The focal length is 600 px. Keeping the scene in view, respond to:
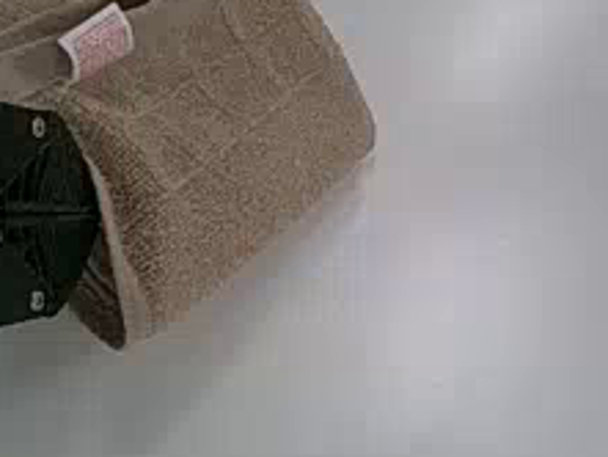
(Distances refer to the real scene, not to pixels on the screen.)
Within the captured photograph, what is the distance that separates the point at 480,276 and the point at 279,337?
0.456ft

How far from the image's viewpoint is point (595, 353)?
0.36 metres

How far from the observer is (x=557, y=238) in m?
0.40

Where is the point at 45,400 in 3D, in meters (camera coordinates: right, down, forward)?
(-0.089, 0.059, 0.206)

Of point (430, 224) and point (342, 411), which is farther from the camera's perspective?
point (430, 224)

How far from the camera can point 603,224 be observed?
431 mm

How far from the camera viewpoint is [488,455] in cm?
29.2

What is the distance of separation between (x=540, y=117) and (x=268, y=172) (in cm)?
27.8

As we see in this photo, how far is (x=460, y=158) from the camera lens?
38.2 centimetres

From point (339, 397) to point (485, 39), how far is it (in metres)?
0.32

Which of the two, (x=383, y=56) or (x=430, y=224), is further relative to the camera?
(x=383, y=56)

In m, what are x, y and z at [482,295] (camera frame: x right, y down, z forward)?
(0.100, 0.038, 0.338)

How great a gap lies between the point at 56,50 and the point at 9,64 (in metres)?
0.02

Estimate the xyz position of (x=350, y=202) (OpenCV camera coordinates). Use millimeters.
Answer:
(25, -14, 317)

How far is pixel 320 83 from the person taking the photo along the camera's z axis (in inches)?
11.69

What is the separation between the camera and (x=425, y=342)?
0.30 meters

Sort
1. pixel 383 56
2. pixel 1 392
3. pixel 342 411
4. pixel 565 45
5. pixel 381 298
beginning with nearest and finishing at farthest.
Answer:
pixel 1 392, pixel 342 411, pixel 381 298, pixel 383 56, pixel 565 45

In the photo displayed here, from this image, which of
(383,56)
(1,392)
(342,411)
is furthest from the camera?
(383,56)

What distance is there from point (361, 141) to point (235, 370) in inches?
5.26

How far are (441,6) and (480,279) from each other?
22.5 centimetres

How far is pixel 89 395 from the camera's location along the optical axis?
0.21 meters

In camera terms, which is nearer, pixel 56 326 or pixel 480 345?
pixel 56 326

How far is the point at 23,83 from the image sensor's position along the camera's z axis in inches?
8.70
